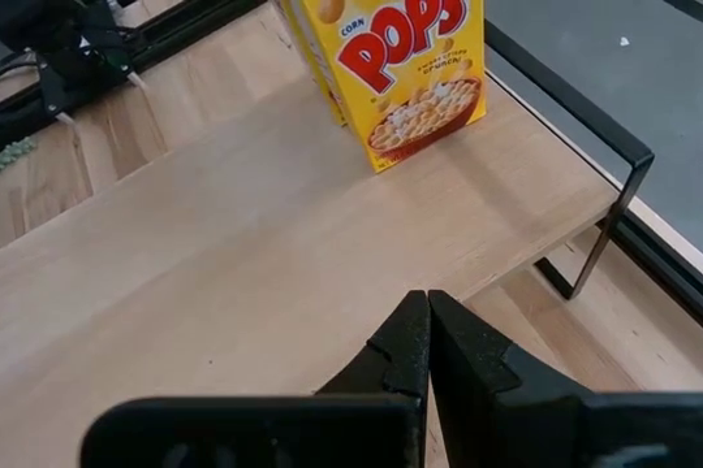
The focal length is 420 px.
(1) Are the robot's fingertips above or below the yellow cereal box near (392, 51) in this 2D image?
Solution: Below
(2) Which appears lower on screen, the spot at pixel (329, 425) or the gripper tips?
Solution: The spot at pixel (329, 425)
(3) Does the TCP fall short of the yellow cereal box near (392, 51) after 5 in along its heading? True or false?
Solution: False
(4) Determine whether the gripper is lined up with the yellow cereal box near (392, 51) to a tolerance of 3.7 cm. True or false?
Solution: False
